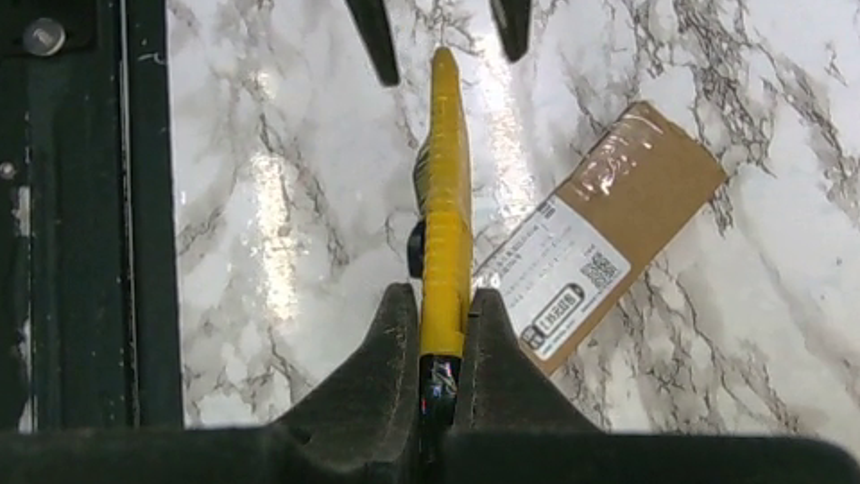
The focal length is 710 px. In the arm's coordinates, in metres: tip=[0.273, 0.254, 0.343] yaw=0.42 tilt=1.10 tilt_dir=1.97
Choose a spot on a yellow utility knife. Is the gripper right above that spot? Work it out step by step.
Yellow utility knife: pixel (445, 189)
Spot straight below the gripper: (459, 355)
Offset right in the image ≈ -0.002 m
Offset up in the image ≈ 0.026 m
Image right, in the arm's axes = (cos(yaw), sin(yaw)) = (cos(0.42), sin(0.42)) = (0.913, 0.408)
Image up, in the arm's axes = (-sin(yaw), cos(yaw)) = (-0.408, 0.913)
Move = offset right × image right + offset up × image up = -0.002 × (0.913, 0.408) + 0.026 × (-0.408, 0.913) = (-0.012, 0.023) m
Goal = tip + move = (0.273, 0.254) + (-0.012, 0.023) = (0.261, 0.277) m
Distance to move = √((-0.012)² + 0.023²) = 0.026 m
Lined up (within 0.02 m)? 0.026 ≥ 0.02, so no
